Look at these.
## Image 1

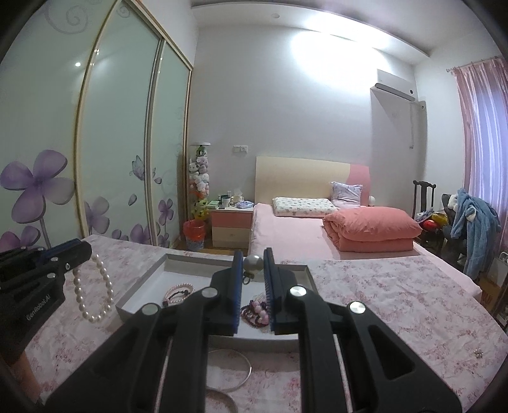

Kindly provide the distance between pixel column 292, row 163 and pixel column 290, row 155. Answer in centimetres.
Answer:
~11 cm
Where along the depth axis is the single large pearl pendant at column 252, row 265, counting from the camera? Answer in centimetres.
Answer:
~12 cm
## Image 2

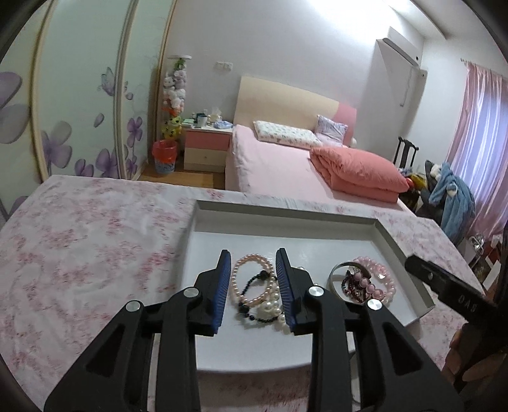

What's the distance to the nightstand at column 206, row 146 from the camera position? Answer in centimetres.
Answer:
~183 cm
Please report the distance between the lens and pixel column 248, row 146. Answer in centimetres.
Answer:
~153 cm
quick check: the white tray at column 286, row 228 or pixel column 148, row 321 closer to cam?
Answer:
pixel column 148, row 321
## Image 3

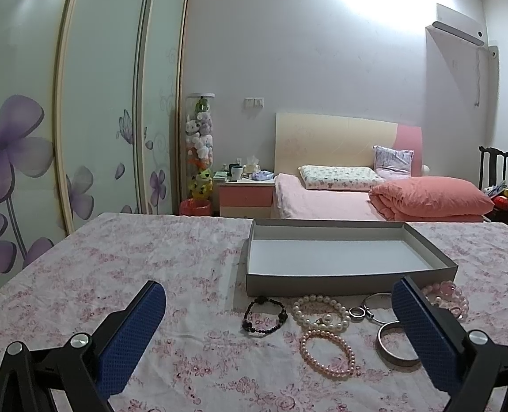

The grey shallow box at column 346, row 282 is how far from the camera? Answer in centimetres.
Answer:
~34 cm
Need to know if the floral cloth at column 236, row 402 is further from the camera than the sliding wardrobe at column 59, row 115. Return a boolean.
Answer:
false
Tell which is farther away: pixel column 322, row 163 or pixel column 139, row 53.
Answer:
pixel column 322, row 163
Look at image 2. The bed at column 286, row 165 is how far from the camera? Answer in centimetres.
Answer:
~137 cm
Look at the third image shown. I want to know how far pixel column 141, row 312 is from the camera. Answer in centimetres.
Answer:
~9 cm
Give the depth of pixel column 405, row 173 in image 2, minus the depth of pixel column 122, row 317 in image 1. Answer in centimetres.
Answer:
170 cm
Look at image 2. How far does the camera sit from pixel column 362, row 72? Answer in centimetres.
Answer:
~179 cm
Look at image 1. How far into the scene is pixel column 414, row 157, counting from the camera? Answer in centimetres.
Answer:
~220 cm
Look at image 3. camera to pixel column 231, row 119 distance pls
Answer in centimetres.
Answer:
~239 cm
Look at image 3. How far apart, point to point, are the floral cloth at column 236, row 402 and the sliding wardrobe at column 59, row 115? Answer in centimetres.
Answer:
~101 cm
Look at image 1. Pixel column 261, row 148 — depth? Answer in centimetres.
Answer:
~229 cm
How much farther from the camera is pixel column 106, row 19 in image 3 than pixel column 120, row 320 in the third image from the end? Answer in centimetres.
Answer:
74 cm
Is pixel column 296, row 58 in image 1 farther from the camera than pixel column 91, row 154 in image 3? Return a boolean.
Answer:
true
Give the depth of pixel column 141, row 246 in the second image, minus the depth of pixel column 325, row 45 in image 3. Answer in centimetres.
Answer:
-196 cm
